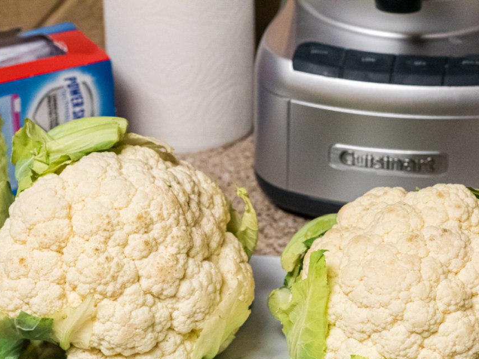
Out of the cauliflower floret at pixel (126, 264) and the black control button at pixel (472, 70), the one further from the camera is the black control button.
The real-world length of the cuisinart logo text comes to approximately 85 millimetres.
